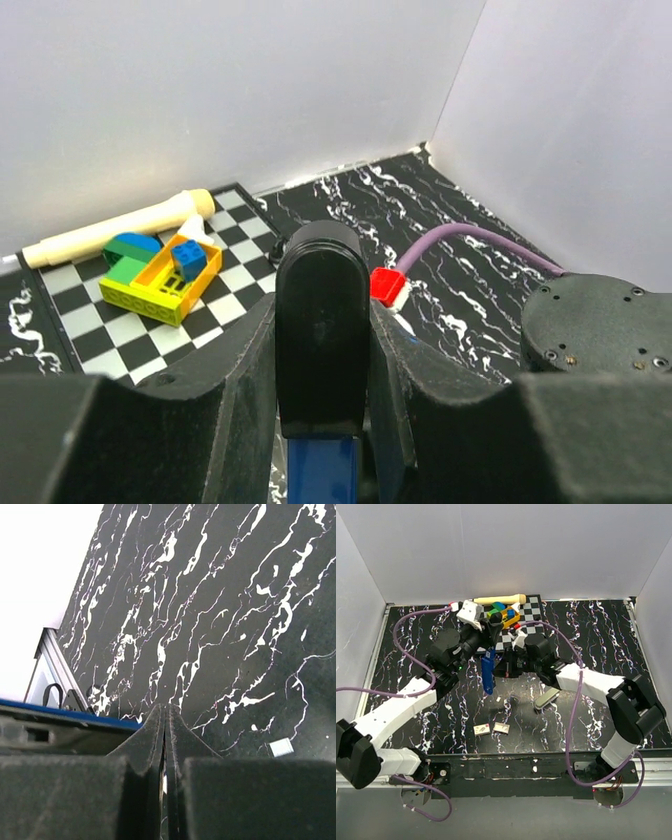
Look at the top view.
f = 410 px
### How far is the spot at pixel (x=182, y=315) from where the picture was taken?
473 mm.

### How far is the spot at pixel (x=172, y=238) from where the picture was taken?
519 mm.

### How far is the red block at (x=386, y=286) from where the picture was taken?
210 mm.

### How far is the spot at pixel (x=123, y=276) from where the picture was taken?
469 mm.

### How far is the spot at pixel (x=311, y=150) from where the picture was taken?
719 mm.

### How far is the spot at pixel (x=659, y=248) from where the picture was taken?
590 mm.

